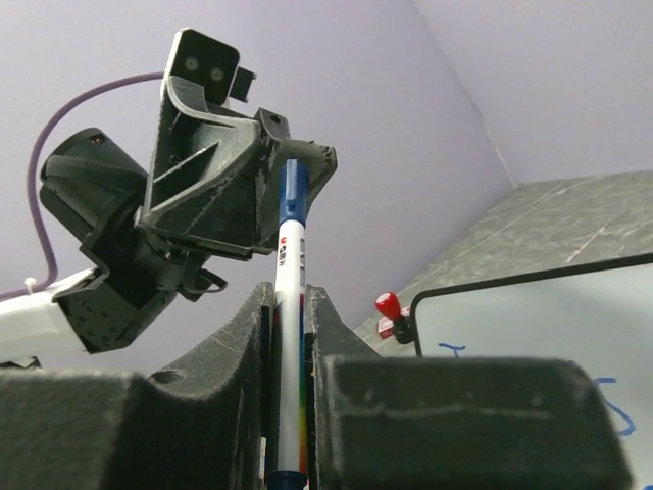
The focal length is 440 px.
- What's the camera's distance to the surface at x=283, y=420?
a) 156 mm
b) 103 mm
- b) 103 mm
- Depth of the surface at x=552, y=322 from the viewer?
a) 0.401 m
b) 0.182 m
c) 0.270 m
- c) 0.270 m
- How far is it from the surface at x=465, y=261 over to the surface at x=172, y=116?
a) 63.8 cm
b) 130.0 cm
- a) 63.8 cm
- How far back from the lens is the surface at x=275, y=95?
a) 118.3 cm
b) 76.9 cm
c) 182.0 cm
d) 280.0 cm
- b) 76.9 cm
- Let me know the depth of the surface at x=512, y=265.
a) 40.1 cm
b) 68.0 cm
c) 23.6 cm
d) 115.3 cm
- b) 68.0 cm
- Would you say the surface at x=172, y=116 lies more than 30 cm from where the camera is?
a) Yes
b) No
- b) No
